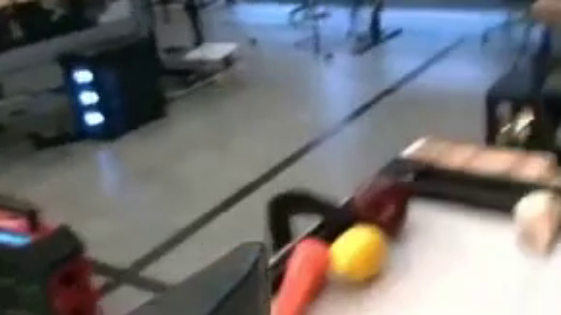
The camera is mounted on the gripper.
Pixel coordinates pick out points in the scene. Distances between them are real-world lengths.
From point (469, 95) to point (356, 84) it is 0.7 m.
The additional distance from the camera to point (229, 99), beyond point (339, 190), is 1.3 m.
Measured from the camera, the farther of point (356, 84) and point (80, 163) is point (356, 84).
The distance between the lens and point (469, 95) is 3.3 m.
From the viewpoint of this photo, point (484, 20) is 4.3 m away.
